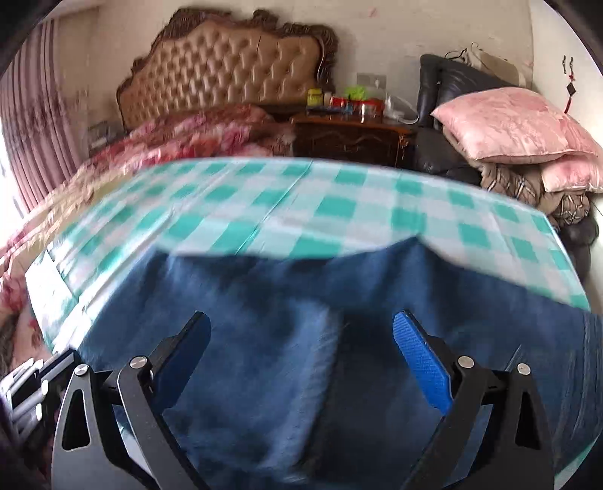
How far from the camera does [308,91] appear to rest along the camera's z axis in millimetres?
1161

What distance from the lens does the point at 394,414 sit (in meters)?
0.140

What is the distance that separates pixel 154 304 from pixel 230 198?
0.250 metres

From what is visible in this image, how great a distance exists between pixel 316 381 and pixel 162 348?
0.121 metres

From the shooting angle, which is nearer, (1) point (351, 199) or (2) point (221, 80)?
(1) point (351, 199)

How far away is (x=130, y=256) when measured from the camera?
0.312 meters

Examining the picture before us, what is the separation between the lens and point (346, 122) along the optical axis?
3.044 ft

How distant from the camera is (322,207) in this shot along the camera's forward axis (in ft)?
1.186

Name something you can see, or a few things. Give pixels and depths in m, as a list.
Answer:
- jeans (245, 301): 0.219 m
- floral quilt (196, 132): 0.947 m
- table (339, 199): 0.377 m
- tufted headboard (225, 68): 1.147 m
- dark nightstand (350, 132): 0.948 m

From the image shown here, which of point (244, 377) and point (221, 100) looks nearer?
point (244, 377)

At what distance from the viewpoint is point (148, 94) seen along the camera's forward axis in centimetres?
135.5

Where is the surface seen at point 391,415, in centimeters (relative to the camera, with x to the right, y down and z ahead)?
(7.0, 13.0, 13.9)

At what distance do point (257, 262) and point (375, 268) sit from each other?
129mm

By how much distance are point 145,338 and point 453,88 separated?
52.23 inches

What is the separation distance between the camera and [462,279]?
0.208 metres

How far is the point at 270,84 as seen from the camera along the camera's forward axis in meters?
1.183

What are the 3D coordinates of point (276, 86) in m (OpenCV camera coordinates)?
(-0.162, -1.022, 1.181)
